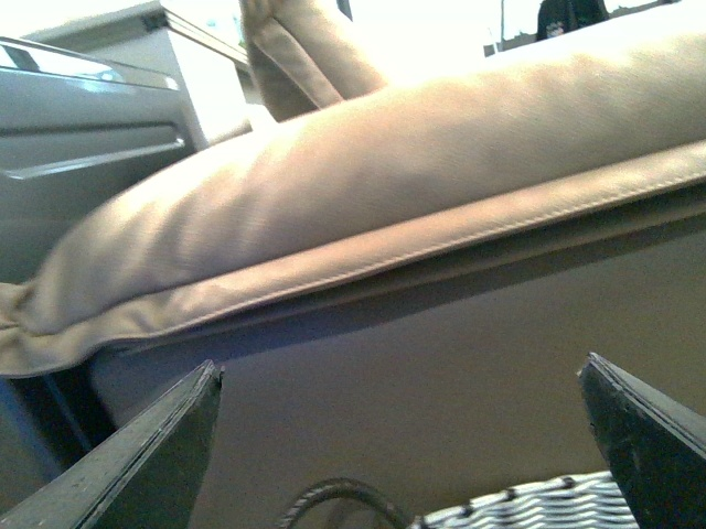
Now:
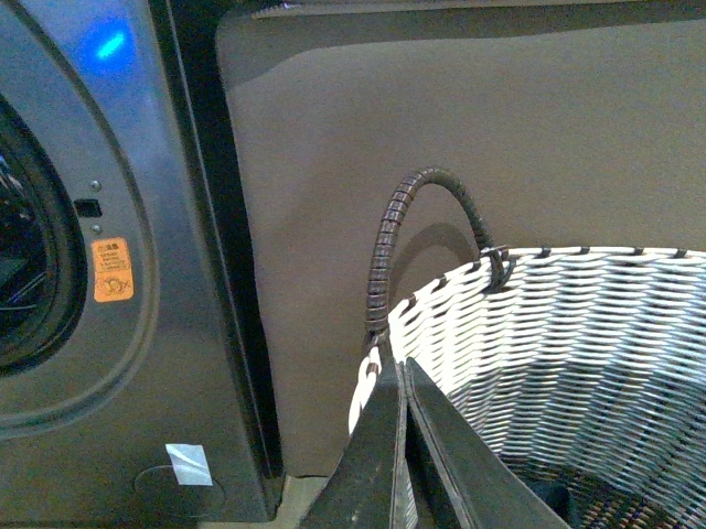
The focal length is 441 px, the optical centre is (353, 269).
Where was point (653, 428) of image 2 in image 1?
out of view
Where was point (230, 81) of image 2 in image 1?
[115, 406]
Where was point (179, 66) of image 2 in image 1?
[60, 417]
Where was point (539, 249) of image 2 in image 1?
[460, 509]
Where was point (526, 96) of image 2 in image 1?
[398, 373]
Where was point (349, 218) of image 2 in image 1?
[263, 502]
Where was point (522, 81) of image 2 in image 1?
[389, 362]
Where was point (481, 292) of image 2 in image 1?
out of view
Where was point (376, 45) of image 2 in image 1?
[239, 361]
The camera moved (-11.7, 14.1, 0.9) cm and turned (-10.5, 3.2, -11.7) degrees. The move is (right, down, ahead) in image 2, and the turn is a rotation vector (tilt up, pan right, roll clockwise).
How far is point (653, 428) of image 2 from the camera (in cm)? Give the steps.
In image 1: out of view, so can't triangulate
Depth ≈ 41.4 cm
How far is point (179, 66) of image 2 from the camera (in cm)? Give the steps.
In image 1: (60, 417)
Lens distortion: small
Corrected for the turn = (60, 417) rotated by (10.5, -3.2, 11.7) degrees = (17, 272)
Parallax in y = 272 − 66 = 206 px
Pixels from centre = 272 − 269 = 3 px
Depth = (focal length × move down − pixels from centre × move ahead) / parallax = (441 × 14.1 − 3 × 0.9) / 206 = (6218.1 − 2.7) / 206 = 6215.4 / 206 = 30.2 cm
